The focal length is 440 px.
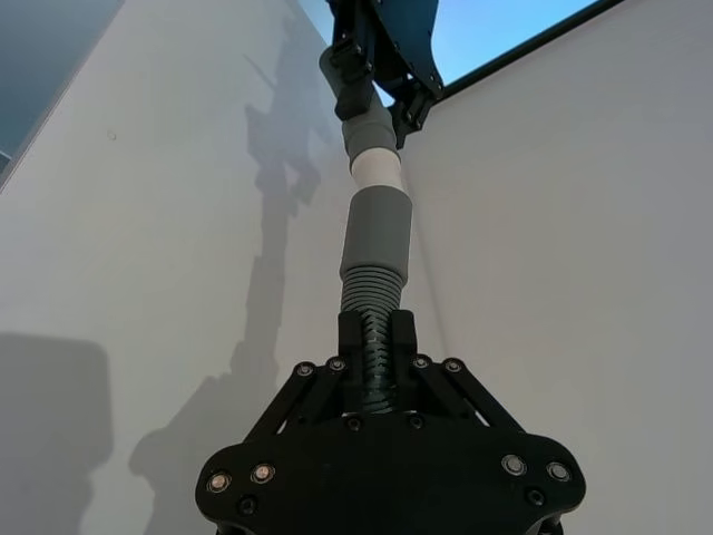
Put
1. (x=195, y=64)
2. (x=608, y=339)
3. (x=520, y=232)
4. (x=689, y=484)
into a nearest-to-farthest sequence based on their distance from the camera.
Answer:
(x=195, y=64) → (x=689, y=484) → (x=608, y=339) → (x=520, y=232)

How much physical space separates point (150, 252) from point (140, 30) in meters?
0.173

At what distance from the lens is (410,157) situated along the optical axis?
997 millimetres

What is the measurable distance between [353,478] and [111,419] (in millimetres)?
141

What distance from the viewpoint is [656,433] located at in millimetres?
480

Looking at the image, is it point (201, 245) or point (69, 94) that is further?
point (201, 245)

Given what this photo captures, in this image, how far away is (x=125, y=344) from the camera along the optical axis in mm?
213

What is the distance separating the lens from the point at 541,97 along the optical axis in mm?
860

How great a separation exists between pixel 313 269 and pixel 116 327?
23.2cm

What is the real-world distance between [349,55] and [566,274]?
0.520 m

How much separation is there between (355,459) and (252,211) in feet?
0.935

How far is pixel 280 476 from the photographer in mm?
107

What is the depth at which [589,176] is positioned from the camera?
0.705m

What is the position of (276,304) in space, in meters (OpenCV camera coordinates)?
(-0.065, 0.030, 0.350)

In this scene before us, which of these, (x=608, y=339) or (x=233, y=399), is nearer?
(x=233, y=399)

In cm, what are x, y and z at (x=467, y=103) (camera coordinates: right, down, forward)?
(24.4, -37.0, 98.2)

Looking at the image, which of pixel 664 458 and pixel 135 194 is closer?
pixel 135 194

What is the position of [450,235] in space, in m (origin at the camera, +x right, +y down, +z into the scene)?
(0.170, -0.059, 0.814)

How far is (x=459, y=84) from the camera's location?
1.046 m

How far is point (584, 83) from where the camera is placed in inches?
32.08

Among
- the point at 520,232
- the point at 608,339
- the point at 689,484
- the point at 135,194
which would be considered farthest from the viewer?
the point at 520,232

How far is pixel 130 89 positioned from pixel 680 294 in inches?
24.53

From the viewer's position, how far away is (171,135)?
29.8 centimetres
